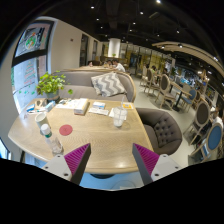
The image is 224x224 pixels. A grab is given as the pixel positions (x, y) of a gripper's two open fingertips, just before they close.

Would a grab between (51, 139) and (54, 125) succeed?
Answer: No

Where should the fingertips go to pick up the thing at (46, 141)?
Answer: [[40, 132], [55, 130]]

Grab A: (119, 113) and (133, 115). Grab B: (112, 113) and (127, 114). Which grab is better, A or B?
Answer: B

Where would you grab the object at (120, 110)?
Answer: [[112, 112], [127, 115]]

